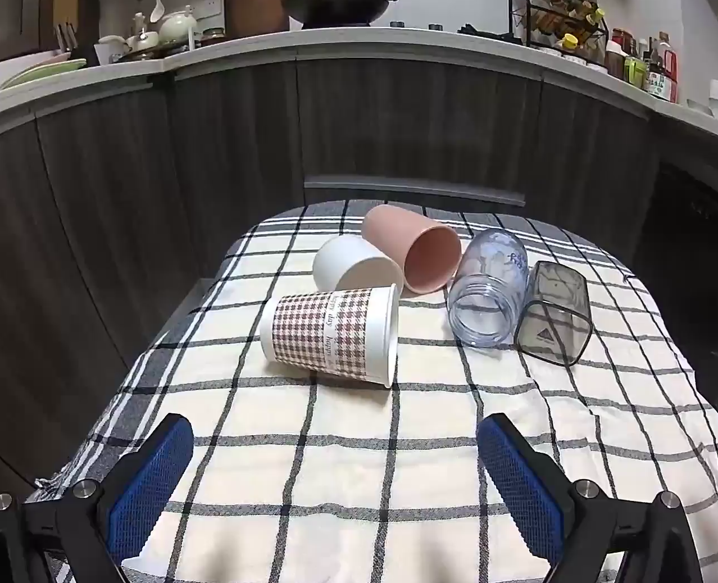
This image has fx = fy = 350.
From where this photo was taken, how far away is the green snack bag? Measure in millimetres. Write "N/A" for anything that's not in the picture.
N/A
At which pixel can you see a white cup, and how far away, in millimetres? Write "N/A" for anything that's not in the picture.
<354, 269>, 274 mm
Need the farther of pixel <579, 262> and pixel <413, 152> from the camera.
My answer is pixel <413, 152>.
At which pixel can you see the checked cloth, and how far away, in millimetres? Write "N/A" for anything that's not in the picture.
<340, 499>, 175 mm
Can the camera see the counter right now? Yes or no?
Yes
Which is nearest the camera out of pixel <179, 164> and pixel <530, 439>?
Pixel <530, 439> is closest.
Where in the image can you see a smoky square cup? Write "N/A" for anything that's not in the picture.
<556, 314>
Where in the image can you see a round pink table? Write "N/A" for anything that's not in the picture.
N/A
